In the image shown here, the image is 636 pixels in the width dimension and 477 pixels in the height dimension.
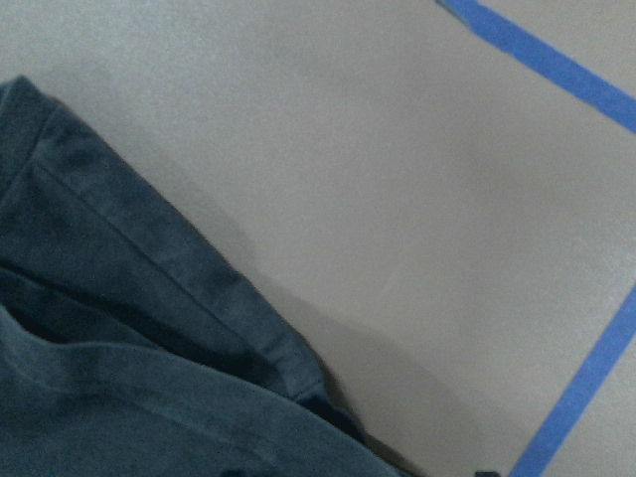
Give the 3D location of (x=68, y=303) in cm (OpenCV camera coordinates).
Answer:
(-8.9, 2.4, 16.3)

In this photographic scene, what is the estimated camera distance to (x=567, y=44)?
15.9 cm

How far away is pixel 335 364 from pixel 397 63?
11.0 cm

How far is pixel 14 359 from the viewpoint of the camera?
16.2 centimetres

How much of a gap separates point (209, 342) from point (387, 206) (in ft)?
0.262

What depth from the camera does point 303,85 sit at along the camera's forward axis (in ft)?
0.537

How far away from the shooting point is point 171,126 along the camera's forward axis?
0.546 feet

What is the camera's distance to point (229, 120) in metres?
0.165

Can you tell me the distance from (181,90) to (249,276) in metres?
0.072

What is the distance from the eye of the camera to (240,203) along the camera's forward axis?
0.167 metres

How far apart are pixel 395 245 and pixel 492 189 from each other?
40 millimetres

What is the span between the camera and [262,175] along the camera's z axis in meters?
0.166

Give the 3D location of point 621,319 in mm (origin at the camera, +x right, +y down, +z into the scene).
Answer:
(108, 29, 163)

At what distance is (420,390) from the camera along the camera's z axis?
0.167 metres

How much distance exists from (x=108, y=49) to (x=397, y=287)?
136mm

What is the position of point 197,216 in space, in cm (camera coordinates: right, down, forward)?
(-4.4, -0.8, 16.7)

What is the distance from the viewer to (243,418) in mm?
157

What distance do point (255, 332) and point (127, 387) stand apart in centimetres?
4.8
